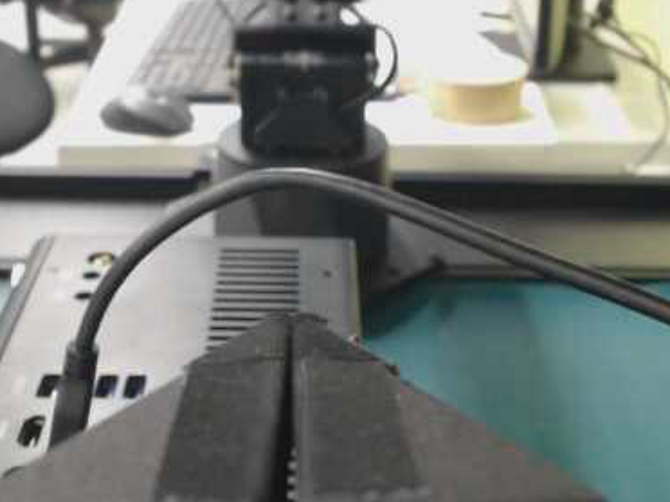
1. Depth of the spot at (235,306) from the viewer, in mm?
362 mm
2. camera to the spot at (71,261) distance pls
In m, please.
0.41 m
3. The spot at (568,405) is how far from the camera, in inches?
25 in
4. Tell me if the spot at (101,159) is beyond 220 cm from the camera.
Nope
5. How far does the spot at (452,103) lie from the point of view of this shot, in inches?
40 in
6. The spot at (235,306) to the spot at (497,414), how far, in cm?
29 cm
